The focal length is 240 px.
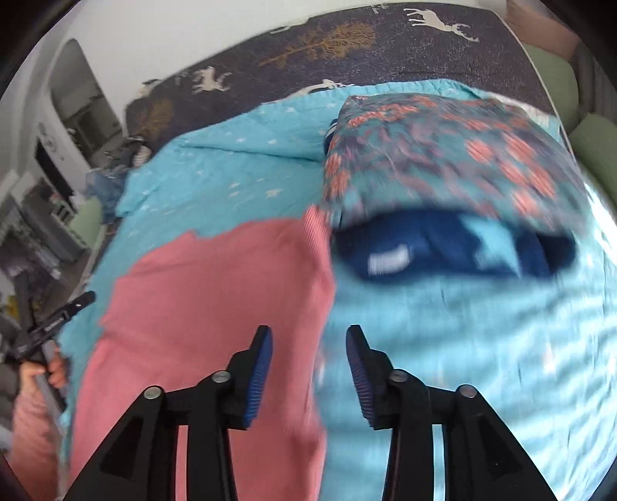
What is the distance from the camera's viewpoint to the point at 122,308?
0.270m

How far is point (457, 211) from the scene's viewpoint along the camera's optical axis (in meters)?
0.130

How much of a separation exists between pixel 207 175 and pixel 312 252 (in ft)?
1.957

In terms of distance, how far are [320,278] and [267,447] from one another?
0.127 meters

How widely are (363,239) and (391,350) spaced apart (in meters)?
0.085

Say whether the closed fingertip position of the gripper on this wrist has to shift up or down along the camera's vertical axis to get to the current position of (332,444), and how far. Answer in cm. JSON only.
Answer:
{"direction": "down", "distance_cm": 7.4}

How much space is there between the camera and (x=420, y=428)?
5.2 centimetres

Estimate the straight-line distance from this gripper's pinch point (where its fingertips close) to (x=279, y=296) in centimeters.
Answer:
6.8

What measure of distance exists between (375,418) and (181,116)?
1228 mm

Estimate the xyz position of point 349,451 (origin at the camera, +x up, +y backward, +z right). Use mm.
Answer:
(-114, -119, 24)

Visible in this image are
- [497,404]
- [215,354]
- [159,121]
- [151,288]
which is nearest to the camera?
[497,404]

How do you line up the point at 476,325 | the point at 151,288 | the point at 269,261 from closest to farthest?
the point at 476,325 → the point at 269,261 → the point at 151,288

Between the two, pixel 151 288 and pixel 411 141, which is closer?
pixel 411 141

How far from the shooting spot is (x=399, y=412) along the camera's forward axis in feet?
0.203

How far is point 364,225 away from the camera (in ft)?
0.553

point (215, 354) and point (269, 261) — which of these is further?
point (269, 261)

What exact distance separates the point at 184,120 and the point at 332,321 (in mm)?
1114

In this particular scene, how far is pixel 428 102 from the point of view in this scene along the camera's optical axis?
15.3cm

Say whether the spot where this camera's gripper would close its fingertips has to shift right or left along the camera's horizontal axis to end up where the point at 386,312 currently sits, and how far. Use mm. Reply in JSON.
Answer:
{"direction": "right", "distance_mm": 56}

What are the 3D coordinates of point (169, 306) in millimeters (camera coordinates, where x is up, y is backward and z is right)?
(-40, -243, -167)

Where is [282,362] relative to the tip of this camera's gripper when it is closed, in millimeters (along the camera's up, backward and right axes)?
(-28, -31, -22)

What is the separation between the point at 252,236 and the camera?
259 millimetres

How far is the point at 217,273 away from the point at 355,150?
185 mm

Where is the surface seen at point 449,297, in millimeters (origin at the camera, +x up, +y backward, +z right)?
(-20, -165, 109)

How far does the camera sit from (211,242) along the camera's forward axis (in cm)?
29.2

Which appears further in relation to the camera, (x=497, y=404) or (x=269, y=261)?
(x=269, y=261)

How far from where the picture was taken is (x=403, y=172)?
0.445ft
